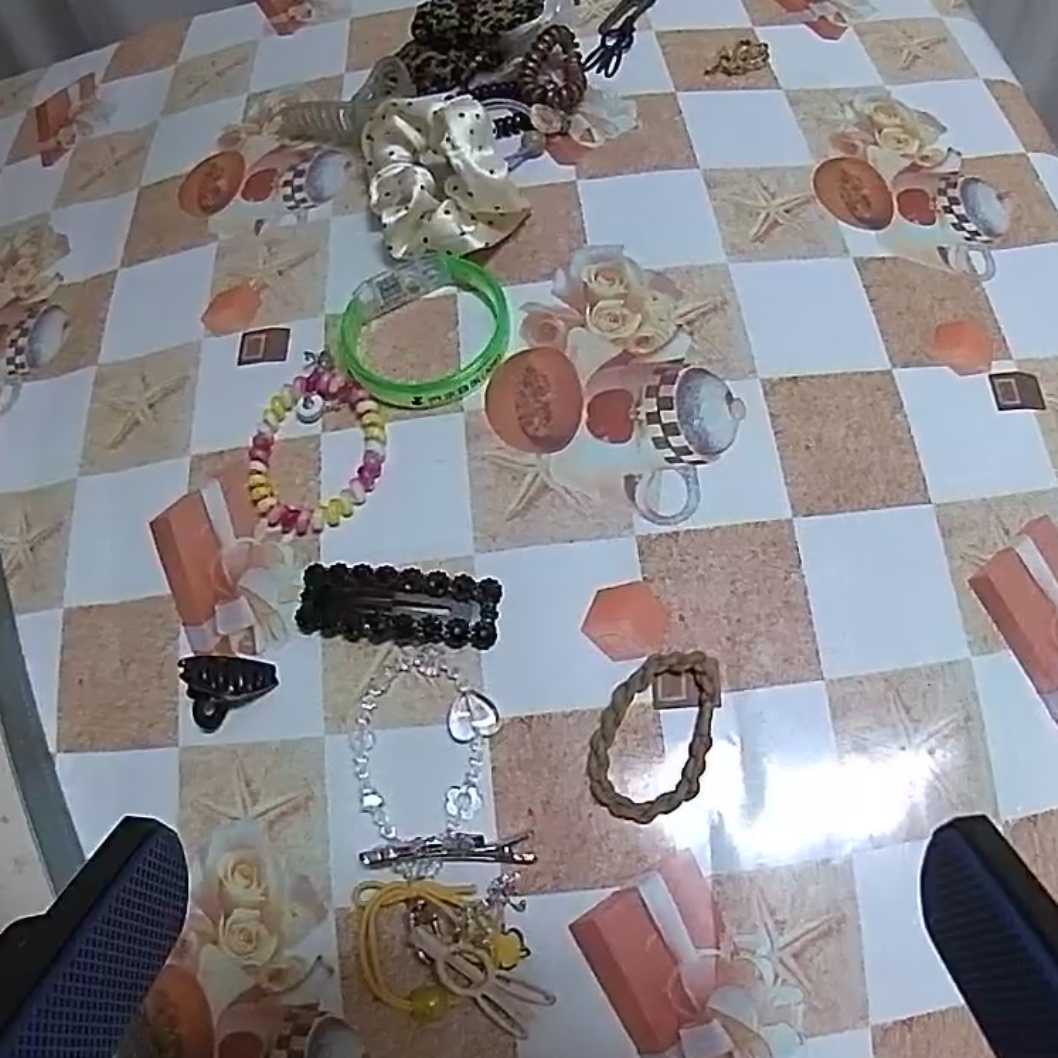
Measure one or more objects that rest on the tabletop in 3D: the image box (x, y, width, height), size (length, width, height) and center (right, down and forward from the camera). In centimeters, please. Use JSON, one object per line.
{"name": "cream satin scrunchie", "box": [360, 95, 168, 164], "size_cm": [9.7, 6.1, 6.2], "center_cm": [-5.2, -16.7, 39.0]}

